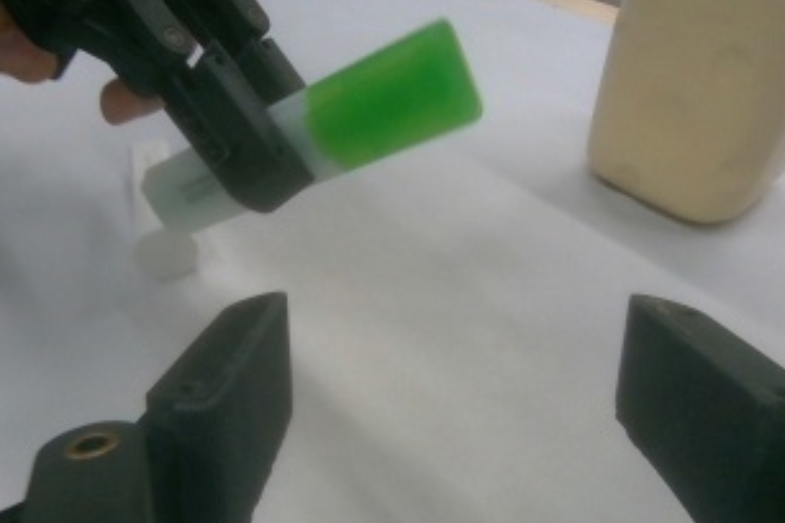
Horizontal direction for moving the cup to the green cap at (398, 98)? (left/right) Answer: left
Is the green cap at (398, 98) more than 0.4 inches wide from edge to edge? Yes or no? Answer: Yes.
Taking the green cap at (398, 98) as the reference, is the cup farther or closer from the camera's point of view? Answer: farther
